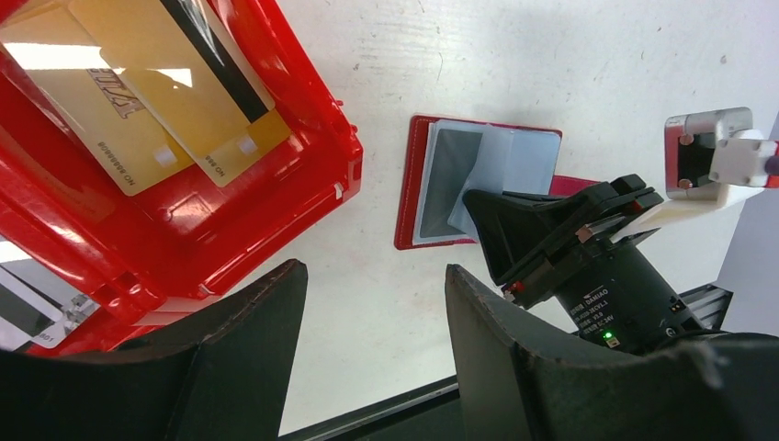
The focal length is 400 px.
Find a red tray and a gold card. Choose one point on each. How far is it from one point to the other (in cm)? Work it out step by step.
Red tray: pixel (76, 234), depth ≈ 14.8 cm
Gold card: pixel (141, 156), depth ≈ 20.5 cm
Difference across the image ≈ 4.1 cm
Depth difference = 20.5 - 14.8 = 5.7 cm
Total distance = sqrt(difference across the image^2 + depth difference^2) = sqrt(4.1^2 + 5.7^2) = 7.0 cm
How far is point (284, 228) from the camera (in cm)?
22.5
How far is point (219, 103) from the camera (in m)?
0.21
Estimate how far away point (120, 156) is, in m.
0.20
